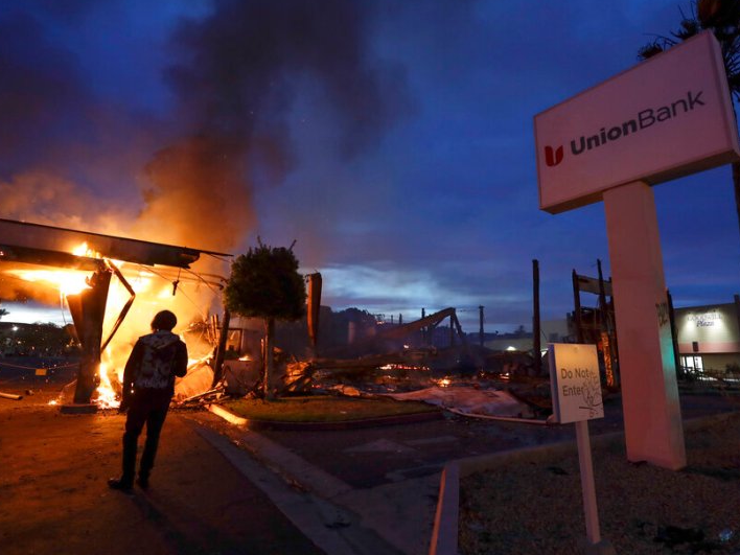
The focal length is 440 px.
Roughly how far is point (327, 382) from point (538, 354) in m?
9.26

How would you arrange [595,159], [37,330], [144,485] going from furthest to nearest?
1. [37,330]
2. [595,159]
3. [144,485]

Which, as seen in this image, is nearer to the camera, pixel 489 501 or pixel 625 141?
pixel 489 501

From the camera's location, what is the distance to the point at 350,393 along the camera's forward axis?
12929 mm

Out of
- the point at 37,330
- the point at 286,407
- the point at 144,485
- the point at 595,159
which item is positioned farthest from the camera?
the point at 37,330

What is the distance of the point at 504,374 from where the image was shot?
2086 cm

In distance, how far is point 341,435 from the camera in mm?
7732

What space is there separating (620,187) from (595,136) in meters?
0.86

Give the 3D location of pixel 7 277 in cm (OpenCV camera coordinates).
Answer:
(-1198, -2, 1566)

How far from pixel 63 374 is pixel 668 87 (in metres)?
30.7

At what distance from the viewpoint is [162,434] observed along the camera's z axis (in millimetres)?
7908

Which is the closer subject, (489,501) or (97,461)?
(489,501)

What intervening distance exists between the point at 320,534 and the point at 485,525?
4.26 feet

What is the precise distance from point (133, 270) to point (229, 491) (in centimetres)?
1295

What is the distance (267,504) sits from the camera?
428 centimetres

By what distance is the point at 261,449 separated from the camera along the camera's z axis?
6.66m

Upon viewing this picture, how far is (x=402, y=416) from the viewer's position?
8.96 m

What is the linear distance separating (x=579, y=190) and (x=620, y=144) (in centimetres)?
77

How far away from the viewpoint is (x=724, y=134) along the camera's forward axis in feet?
15.1

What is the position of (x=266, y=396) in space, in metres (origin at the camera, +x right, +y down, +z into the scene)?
(-2.61, 3.04, 11.54)

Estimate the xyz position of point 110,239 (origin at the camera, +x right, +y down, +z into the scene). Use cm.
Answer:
(-684, -101, 1224)

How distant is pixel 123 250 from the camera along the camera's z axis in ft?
40.9

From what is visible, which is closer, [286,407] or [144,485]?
[144,485]
